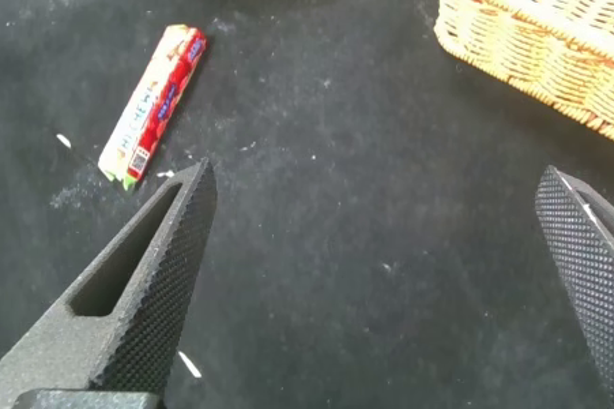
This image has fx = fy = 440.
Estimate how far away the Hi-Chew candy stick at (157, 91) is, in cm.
34.3
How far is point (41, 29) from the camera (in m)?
0.410
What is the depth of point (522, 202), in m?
0.260
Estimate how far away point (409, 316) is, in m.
0.252
